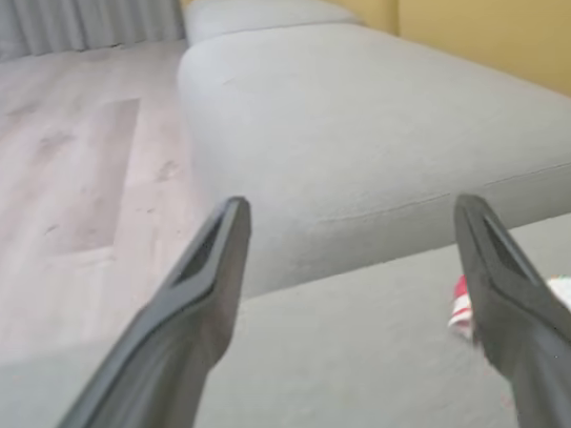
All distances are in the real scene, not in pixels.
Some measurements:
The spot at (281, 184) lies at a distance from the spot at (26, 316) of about 25.8 inches.
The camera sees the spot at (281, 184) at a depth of 24.0 inches.
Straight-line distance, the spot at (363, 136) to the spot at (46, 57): 122.1 inches.
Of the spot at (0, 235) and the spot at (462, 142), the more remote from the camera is the spot at (0, 235).
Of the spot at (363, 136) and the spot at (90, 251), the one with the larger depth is the spot at (90, 251).
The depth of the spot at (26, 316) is 39.9 inches.
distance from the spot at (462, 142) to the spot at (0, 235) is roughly 44.1 inches
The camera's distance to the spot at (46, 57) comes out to 126.4 inches.
